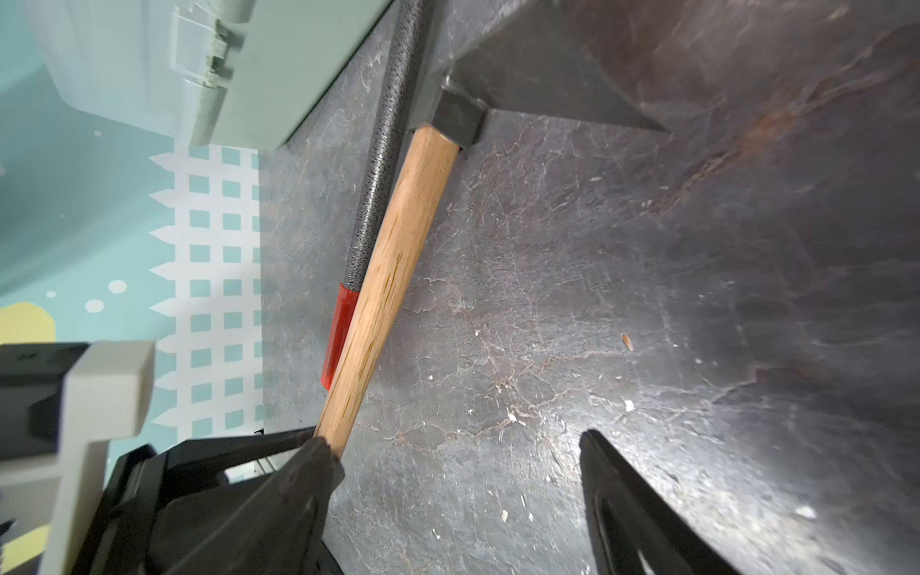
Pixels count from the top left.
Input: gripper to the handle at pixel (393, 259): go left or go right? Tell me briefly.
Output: The handle at pixel (393, 259) lies to the gripper's left.
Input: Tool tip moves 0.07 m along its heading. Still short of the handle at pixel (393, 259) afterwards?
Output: yes
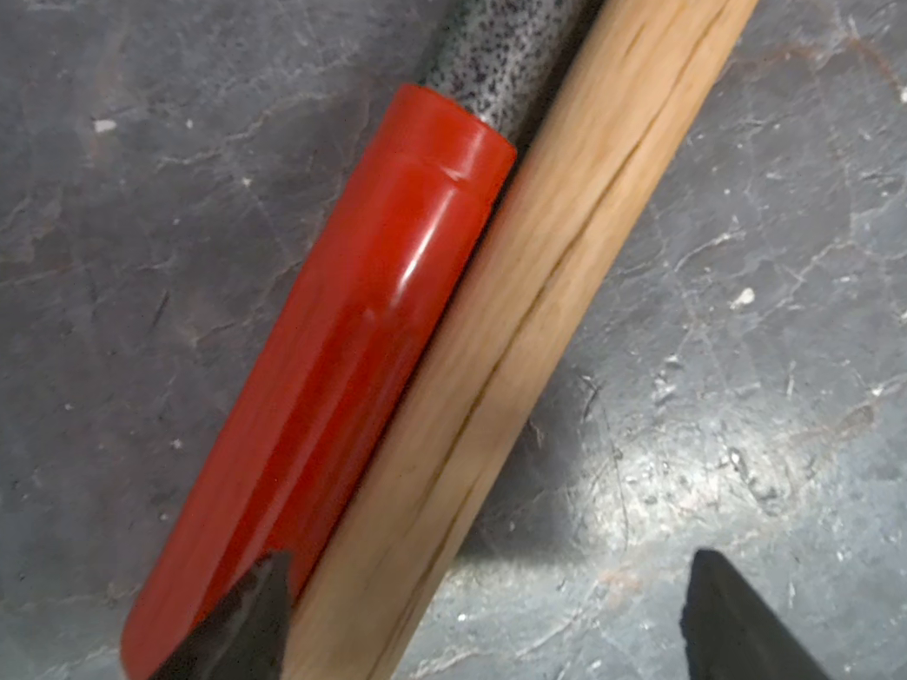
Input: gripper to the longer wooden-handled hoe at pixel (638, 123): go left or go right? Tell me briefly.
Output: The longer wooden-handled hoe at pixel (638, 123) lies to the gripper's right.
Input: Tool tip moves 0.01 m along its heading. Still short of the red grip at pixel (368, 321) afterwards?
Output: yes
